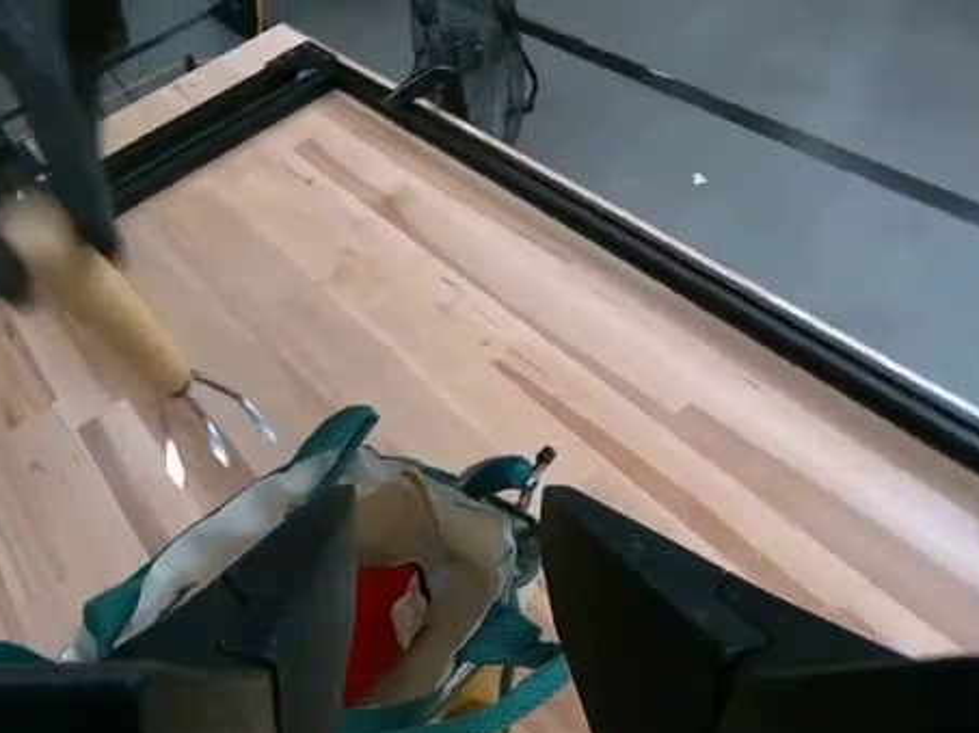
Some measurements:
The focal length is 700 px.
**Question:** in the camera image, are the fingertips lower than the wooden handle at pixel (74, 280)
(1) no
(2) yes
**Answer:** 2

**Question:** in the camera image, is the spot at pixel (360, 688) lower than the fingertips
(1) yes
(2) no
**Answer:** 1

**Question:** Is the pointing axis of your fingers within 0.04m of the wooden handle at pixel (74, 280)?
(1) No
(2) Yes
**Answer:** 1

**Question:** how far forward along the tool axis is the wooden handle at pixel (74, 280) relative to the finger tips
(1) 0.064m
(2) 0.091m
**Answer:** 1

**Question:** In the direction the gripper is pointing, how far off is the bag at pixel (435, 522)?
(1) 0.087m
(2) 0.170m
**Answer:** 2

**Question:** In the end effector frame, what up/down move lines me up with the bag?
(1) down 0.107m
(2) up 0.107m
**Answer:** 1

